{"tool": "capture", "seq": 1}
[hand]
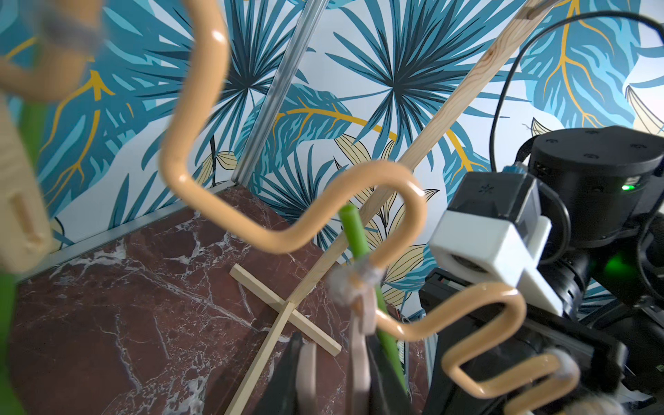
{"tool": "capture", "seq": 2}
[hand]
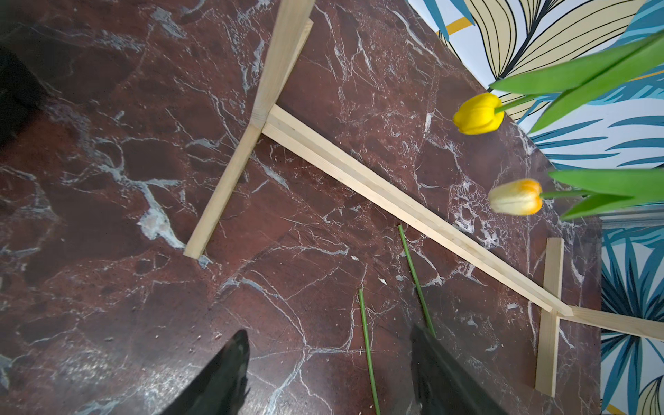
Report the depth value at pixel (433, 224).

Approx. 11.4 inches.

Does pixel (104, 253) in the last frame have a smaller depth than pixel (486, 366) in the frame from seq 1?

No.

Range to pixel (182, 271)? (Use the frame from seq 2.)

Approx. 8.1 inches.

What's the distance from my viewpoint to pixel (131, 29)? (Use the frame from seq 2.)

Approx. 8.3 inches.

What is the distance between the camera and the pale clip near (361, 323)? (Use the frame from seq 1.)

Approx. 3.4 inches.

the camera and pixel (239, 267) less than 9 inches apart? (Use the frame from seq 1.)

No.

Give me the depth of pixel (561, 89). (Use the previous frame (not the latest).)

Approx. 19.1 inches.

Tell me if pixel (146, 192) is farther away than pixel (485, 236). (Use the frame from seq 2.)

No.

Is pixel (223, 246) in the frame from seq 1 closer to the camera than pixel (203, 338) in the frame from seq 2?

No.

